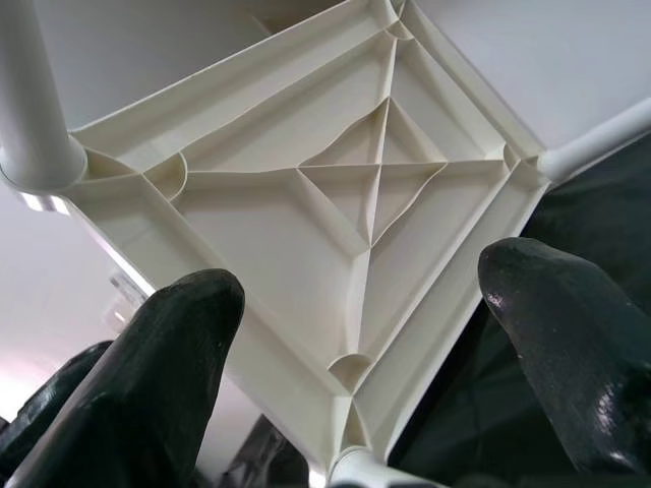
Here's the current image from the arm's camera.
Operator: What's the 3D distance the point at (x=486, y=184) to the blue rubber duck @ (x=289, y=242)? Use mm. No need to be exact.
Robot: blue rubber duck not found
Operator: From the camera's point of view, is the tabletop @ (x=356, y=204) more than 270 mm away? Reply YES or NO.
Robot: YES
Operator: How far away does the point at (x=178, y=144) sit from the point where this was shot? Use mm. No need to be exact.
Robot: 299 mm
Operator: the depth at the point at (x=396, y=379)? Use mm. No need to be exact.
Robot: 324 mm
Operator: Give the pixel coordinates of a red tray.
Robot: no red tray in view
